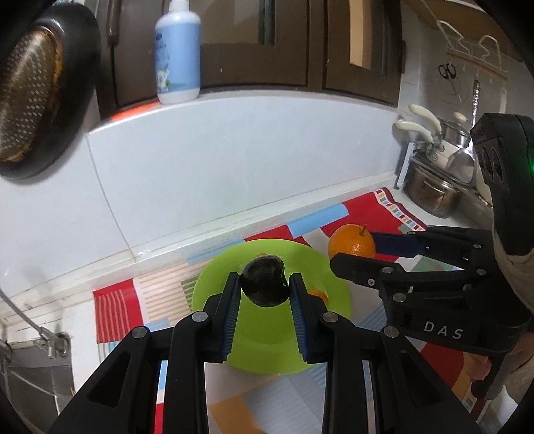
Query: If I flick the steel pot near (431,197) sideways toward whichever left-or-right border of the image is farthest, does it go left or right?
Result: left
Query: To centre the steel pot near (431,197) in a zoomed-in view, which direction should the image itself be dragged, right or left?
Result: left
